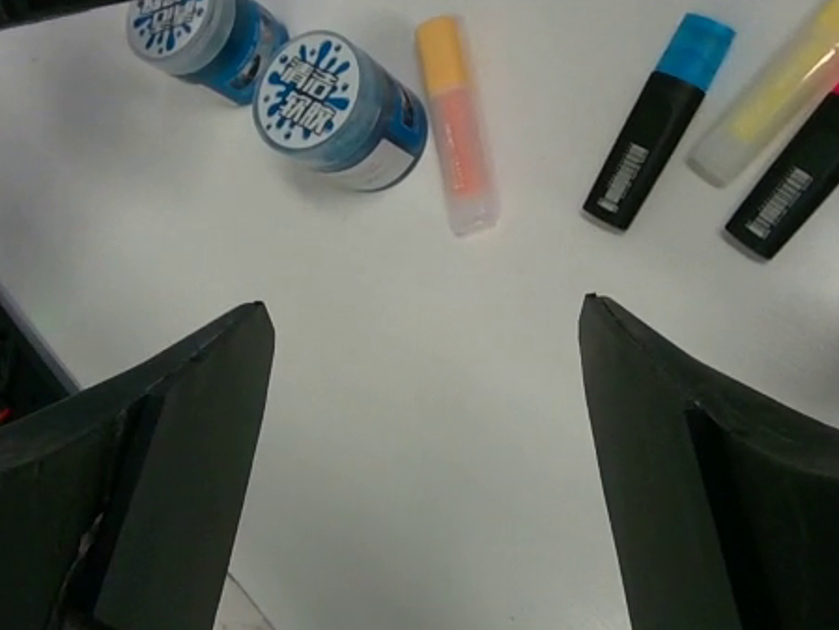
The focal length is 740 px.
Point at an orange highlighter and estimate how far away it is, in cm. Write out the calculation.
Pixel: (473, 210)
Edges: (438, 17), (476, 230)
Size in the image = √((476 - 438)² + (230 - 17)²) = 216 px
Real size ≈ 11.7 cm
Distance = focal length × real size / size in the image = 740 × 11.7 / 216 = 40.1 cm
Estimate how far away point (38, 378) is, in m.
0.47
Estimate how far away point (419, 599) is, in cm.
34.5
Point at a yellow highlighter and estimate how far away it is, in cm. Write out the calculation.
Pixel: (823, 51)
Edges: (785, 49), (827, 89)
Size in the image = √((827 - 785)² + (89 - 49)²) = 58 px
Real size ≈ 2.5 cm
Distance = focal length × real size / size in the image = 740 × 2.5 / 58 = 31.9 cm
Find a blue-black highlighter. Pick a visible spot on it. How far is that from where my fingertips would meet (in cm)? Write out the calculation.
Where the fingertips would meet: pixel (424, 316), depth ≈ 14.9 cm
Blue-black highlighter: pixel (673, 94), depth ≈ 33.4 cm
Forward = object depth - fingertip depth = 33.4 - 14.9 = 18.5 cm
Right of the fingertips ≈ 10.6 cm
Down from the fingertips ≈ -7.6 cm
Total distance = √(forward² + right² + down²) = √(18.5² + 10.6² + (-7.6)²) = 22.6 cm
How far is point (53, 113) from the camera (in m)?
0.54
